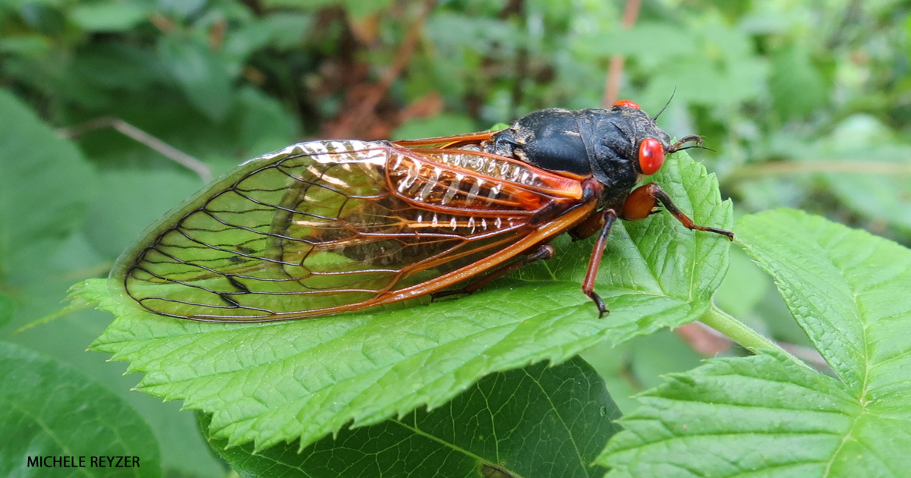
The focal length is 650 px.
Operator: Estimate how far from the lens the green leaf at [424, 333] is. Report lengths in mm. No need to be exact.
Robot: Somewhere near 41 millimetres.
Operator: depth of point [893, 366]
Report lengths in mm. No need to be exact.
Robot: Around 39 millimetres.
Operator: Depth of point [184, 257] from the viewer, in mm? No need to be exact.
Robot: Around 50 millimetres.
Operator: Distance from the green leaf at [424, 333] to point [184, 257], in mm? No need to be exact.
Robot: About 21 millimetres, straight-line.
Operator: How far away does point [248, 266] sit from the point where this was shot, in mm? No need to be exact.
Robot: It's about 50 millimetres away.
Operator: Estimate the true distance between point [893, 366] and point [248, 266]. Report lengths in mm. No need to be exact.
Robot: Somewhere around 44 millimetres.
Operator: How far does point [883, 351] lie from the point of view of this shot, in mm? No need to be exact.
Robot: About 41 millimetres from the camera.
